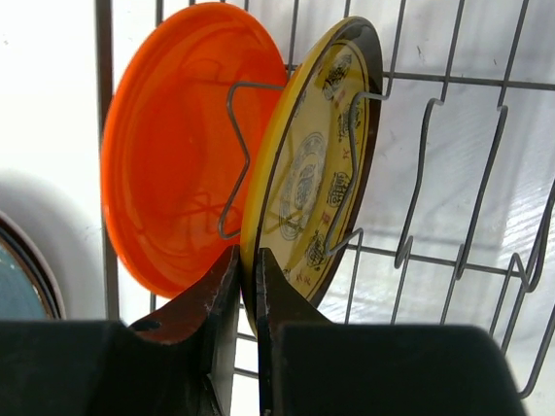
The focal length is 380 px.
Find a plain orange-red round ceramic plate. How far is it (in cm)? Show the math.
Pixel: (172, 153)
Edge pixels: (141, 284), (224, 4)
Size in pixels = √((224 − 141)² + (284 − 4)²) = 292 px
Real size ≈ 13.0 cm
Depth = focal length × real size / size in pixels = 380 × 13.0 / 292 = 16.9 cm
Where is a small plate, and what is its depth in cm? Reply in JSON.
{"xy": [299, 184], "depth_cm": 18.5}
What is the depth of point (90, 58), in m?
0.284
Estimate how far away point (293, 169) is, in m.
0.175
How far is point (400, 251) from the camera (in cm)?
26.0
